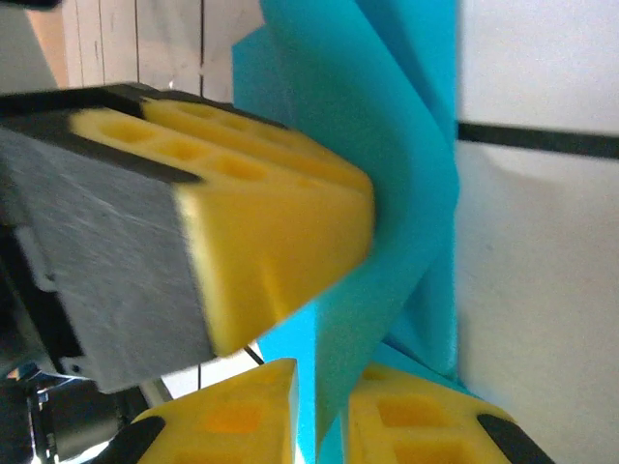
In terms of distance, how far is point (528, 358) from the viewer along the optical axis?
7.4cm

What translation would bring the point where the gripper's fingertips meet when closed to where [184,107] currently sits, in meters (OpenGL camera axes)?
(-0.036, 0.069, -0.009)

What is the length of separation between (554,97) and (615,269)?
3.0 cm

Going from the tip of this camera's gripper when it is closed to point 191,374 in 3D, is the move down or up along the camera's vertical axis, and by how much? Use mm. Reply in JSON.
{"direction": "down", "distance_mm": 50}

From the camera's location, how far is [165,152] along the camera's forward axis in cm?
7.5

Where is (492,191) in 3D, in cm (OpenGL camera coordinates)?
(3.6, 0.9, -7.5)

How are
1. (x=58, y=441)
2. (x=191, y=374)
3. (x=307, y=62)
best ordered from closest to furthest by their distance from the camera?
(x=307, y=62), (x=191, y=374), (x=58, y=441)

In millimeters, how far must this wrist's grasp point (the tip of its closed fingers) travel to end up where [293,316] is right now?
41

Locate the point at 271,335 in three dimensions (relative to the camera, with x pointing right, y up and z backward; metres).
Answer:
(-0.015, -0.038, -0.147)

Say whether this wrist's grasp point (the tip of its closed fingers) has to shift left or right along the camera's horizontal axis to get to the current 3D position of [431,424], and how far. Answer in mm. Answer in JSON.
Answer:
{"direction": "right", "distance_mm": 20}

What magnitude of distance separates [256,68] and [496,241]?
0.330 ft

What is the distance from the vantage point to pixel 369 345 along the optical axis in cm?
8.5

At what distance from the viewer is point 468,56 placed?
7.6cm

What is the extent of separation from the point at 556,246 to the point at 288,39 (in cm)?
8.2

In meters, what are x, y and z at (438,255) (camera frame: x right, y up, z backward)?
(0.028, -0.004, -0.084)

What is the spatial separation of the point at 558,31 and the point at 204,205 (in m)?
0.066

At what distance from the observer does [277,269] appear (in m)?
0.071

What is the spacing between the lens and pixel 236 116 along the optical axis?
105 millimetres

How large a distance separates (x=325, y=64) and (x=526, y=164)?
0.052m

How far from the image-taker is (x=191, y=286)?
6.6 centimetres

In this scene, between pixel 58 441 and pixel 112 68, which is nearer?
pixel 112 68

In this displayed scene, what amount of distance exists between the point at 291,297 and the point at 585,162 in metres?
0.056

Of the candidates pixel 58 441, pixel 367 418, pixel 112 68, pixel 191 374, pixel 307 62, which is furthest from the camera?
pixel 58 441

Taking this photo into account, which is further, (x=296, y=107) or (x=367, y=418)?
(x=296, y=107)

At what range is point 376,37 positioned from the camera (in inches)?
3.21

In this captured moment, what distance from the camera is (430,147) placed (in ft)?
0.259

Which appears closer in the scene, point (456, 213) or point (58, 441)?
point (456, 213)
